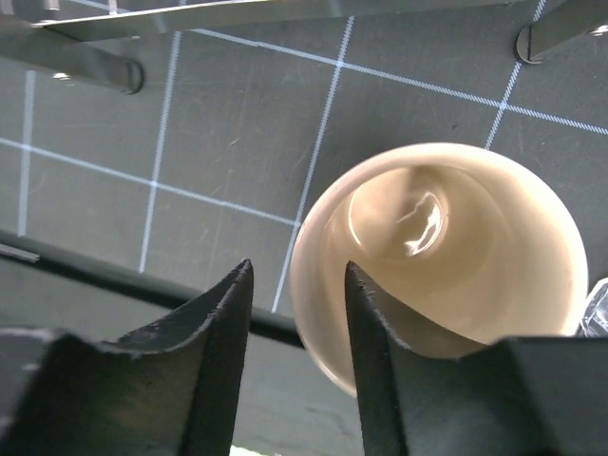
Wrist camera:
Question: 4 centimeters — is pixel (182, 337) closer than that to the camera? Answer yes or no.
Answer: No

Question: 40 centimeters — is pixel (52, 24) closer than that to the camera? Answer yes or no.
Answer: Yes

Question: 20 centimeters — is pixel (544, 270) closer than that to the camera? Answer yes or no.
Answer: Yes

Question: 30 centimeters — is pixel (541, 33) closer than that to the camera? Answer yes or no.
Answer: Yes

Question: 70 centimeters — is pixel (107, 263) closer than that to the camera? Answer yes or no.
Answer: Yes

Question: 30 centimeters — is pixel (554, 72) closer than that to the camera? Answer yes or no.
Answer: Yes

Question: how far is it pixel (554, 72) to pixel (544, 270)
Use centimeters. Roughly is fine. Reply in plain English.
Answer: I'd say 16 centimeters.

Question: Give me the range from the camera to pixel (243, 426). Use centimeters. Roughly is fine. Reply in plain English.
Answer: 30 centimeters.

